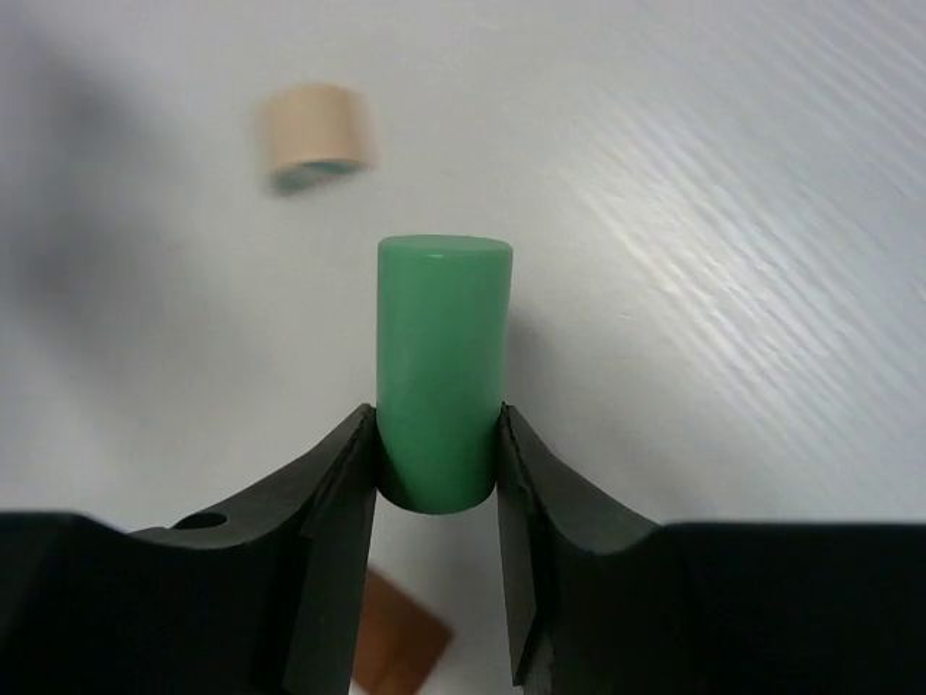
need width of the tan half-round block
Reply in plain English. 3.7cm
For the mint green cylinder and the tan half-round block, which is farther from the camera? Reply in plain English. The more distant is the tan half-round block.
